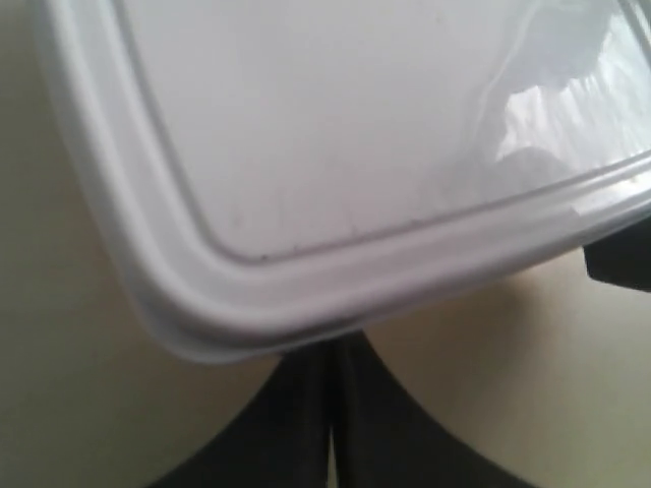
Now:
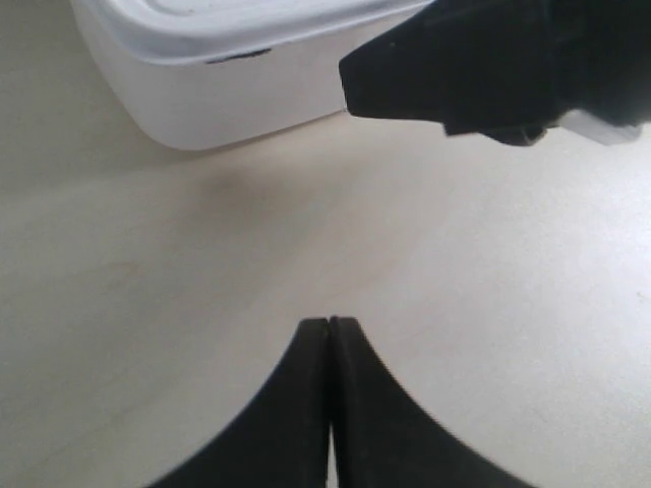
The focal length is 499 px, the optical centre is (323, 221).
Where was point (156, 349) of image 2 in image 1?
out of view
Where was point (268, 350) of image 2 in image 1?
out of view
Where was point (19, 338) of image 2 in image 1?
out of view
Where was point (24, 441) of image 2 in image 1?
out of view
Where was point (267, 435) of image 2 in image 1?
on the gripper
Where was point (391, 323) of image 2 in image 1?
out of view
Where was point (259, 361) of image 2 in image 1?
out of view
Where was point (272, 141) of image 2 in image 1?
out of view
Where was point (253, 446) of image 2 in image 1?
on the gripper
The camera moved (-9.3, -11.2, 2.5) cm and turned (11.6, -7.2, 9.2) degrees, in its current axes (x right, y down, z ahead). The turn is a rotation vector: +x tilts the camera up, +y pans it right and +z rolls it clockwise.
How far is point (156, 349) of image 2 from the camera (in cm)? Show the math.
In image 1: out of view, so can't triangulate
Depth: about 16.3 cm
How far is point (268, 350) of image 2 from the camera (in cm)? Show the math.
In image 1: out of view, so can't triangulate
Depth: about 17.0 cm
